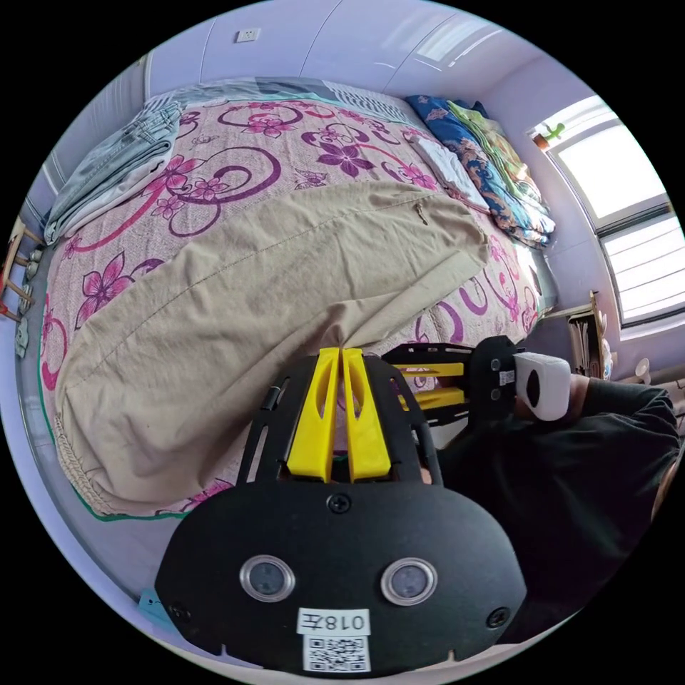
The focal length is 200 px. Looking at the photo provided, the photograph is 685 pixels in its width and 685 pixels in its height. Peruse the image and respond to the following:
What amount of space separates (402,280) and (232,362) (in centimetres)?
33.9

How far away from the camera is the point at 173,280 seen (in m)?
0.199

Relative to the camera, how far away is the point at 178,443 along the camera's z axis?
0.604 feet

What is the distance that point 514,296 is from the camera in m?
0.628

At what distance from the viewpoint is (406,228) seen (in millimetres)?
412

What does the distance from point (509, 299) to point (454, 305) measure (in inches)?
15.84

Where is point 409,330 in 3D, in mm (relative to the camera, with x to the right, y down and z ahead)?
(128, -36, 382)

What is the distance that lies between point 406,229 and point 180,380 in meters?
0.521

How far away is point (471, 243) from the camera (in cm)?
49.8

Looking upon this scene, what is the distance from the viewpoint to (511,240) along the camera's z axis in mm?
757

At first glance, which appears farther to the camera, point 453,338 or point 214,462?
point 453,338

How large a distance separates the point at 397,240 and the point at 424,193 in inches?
8.54

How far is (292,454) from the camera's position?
0.214ft

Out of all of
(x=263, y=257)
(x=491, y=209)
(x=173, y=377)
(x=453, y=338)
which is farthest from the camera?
(x=491, y=209)

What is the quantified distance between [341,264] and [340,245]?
0.043 metres

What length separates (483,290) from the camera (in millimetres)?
522

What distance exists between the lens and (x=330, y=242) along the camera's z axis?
33.2cm

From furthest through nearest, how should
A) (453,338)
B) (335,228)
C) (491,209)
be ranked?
(491,209) > (453,338) > (335,228)

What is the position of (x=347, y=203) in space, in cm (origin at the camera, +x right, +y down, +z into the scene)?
(0.6, -31.1, 36.4)

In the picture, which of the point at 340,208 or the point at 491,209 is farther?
the point at 491,209

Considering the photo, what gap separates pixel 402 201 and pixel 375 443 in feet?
1.789

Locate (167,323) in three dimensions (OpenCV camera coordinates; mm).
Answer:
(-227, -32, 194)

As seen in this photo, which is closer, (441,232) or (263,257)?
(263,257)
